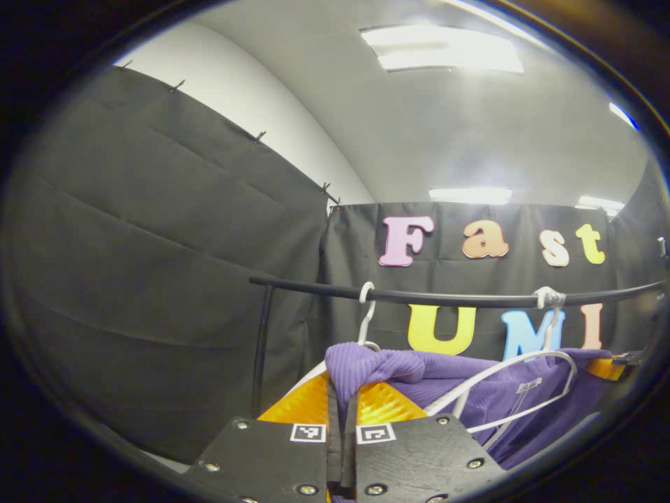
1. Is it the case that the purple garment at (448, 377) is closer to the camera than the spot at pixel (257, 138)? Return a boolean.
True
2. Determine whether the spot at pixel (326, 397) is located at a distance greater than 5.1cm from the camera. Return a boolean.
True
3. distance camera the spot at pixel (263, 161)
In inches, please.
41.9in
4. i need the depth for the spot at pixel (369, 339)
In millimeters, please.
906mm
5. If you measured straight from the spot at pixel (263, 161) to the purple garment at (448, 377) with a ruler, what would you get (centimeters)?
123.4cm
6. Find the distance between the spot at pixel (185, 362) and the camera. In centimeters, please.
55.9cm
